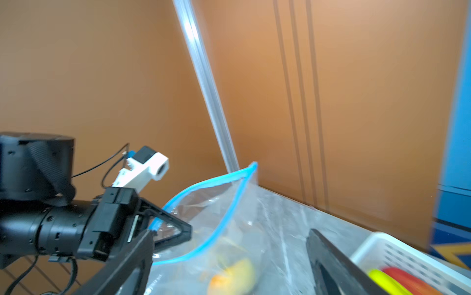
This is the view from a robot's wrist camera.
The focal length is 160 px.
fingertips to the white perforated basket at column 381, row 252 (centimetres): 40.6
